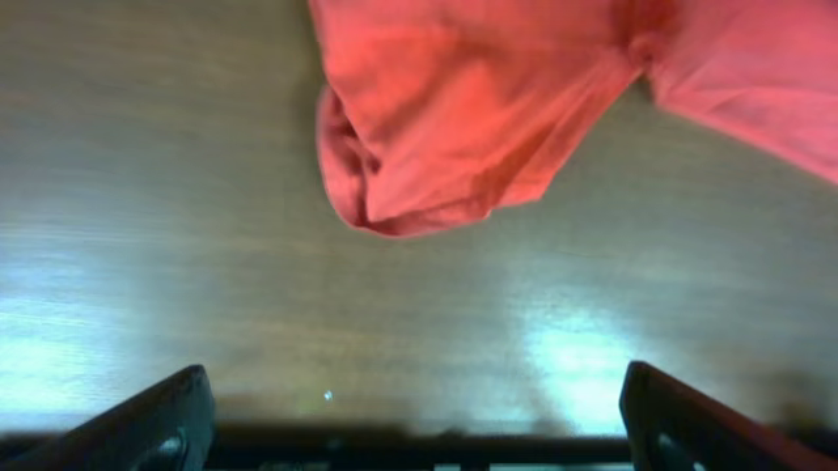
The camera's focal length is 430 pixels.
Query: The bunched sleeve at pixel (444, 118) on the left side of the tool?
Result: No.
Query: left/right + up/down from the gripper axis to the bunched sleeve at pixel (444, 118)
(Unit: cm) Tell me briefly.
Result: You'd move 1.4 centimeters right and 2.5 centimeters up.
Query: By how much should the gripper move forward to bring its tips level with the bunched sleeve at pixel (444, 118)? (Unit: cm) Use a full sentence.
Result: Ignoring sideways offset, the bunched sleeve at pixel (444, 118) is ahead of the fingertips along the gripper's axis by 18.2 centimeters.
